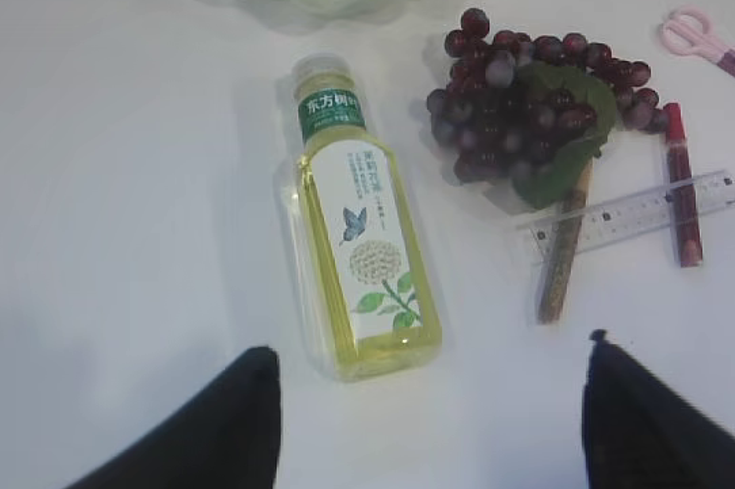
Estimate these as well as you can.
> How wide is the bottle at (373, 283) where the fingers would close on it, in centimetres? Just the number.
5.9
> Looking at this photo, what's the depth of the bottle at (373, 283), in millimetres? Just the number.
356
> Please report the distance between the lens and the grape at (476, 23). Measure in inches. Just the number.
17.9
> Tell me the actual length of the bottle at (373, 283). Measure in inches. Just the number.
8.0
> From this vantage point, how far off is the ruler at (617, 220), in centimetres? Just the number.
46.7
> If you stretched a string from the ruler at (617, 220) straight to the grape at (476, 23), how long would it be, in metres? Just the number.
0.167
